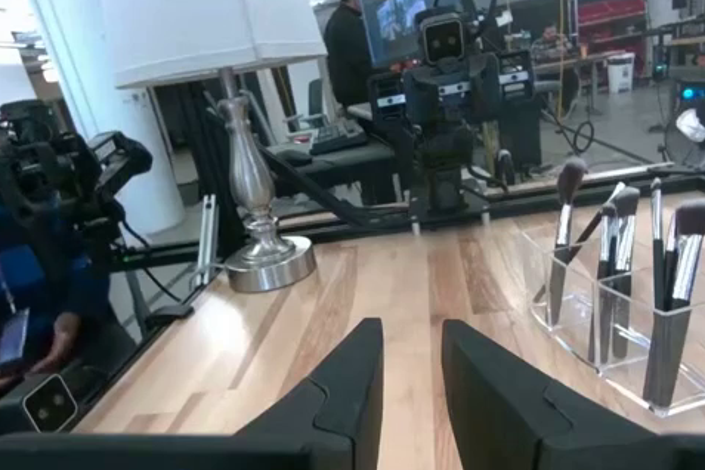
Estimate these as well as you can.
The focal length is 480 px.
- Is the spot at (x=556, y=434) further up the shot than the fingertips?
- No
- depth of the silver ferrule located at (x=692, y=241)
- About 31.7 cm
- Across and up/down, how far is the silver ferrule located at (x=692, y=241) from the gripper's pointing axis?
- Right by 20.6 cm, down by 5.0 cm
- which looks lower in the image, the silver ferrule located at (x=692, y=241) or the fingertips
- The fingertips
